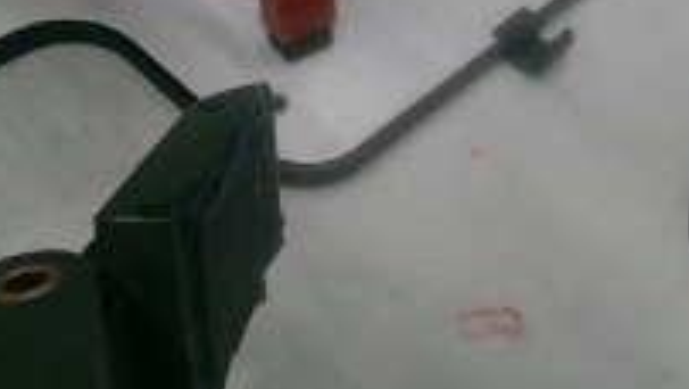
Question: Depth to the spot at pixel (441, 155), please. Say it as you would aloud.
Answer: Nineteen centimetres.

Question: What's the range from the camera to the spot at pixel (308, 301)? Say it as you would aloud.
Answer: Sixteen centimetres.

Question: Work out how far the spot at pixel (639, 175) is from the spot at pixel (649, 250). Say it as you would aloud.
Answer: Two centimetres.

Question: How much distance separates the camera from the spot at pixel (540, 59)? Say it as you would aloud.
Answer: Twenty centimetres.

